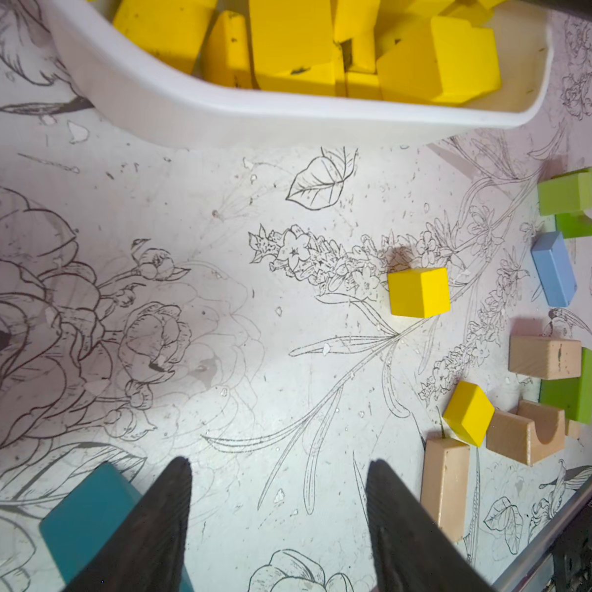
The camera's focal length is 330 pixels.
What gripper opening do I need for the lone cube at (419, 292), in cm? Around 3.5 centimeters, I'd say.
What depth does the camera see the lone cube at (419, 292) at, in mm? Looks like 192 millimeters.
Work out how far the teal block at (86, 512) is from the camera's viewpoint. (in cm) 12.2 centimeters.
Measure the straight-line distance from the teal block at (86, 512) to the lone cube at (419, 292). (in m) ~0.183 meters
